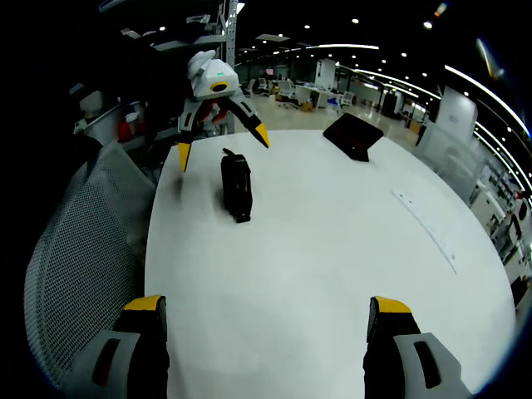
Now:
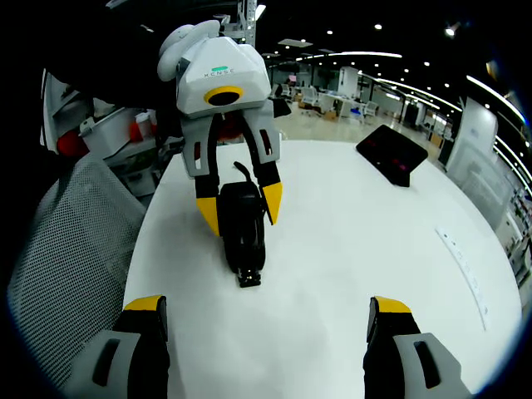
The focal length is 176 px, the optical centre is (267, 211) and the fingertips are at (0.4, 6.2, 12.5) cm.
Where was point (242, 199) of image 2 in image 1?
[237, 162]
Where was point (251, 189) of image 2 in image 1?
[242, 157]
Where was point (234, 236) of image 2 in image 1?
[232, 182]
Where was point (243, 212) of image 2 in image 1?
[237, 167]
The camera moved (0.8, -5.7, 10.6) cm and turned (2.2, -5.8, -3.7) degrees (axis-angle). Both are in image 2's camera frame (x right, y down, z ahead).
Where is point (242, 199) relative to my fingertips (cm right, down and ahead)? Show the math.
Match in image 1: (237, 162)
Lens distortion: small
Without the rotation = (237, 162) rotated by (-2.2, 5.8, 3.7) degrees = (258, 168)
Parallax in y = 168 − 199 = -31 px
Pixels from centre = 168 − 211 = -43 px
Depth = (focal length × move down − pixels from centre × move ahead) / parallax = (176 × (-5.7) − (-43) × 10.6) / (-31) = (-1003.2 − (-455.8)) / (-31) = -547.4 / (-31) = 17.7 cm
Right of the camera = (x − centre x) × depth / focal length = (242 − 267) × 17.7 / 176 = -2.5 cm
Down from the camera = (y − centre y) × depth / focal length = (199 − 211) × 17.7 / 176 = -1.2 cm
From the fingertips = (right, down, depth) − fingertips = (-2.5, -1.2, 17.7) − (0.4, 6.2, 12.5) = (-2.9, -7.4, 5.2) cm
Between the fingers? no
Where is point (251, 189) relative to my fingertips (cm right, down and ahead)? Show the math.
Match in image 1: (242, 157)
Lens distortion: too large to triangulate
Estimated depth ≈ 17.7 cm
Right of the camera = (x − centre x) × depth / focal length = (251 − 267) × 17.7 / 176 = -1.6 cm
Down from the camera = (y − centre y) × depth / focal length = (189 − 211) × 17.7 / 176 = -2.2 cm
From the fingertips = (right, down, depth) − fingertips = (-1.6, -2.2, 17.7) − (0.4, 6.2, 12.5) = (-2.0, -8.4, 5.2) cm
Between the fingers? no
